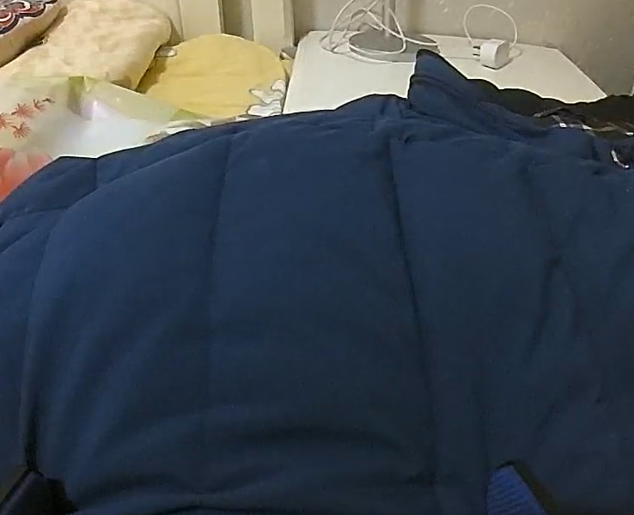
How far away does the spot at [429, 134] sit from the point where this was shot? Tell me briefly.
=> 18.2 cm or so.
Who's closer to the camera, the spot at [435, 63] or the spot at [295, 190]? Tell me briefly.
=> The nearer one is the spot at [295, 190].
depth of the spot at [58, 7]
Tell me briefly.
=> Maybe 74.2 cm.
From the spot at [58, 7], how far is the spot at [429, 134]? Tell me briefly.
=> Estimated: 82.0 cm.
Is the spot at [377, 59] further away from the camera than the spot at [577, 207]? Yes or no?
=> yes
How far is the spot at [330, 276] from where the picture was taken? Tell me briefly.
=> It's roughly 12.6 cm from the lens.
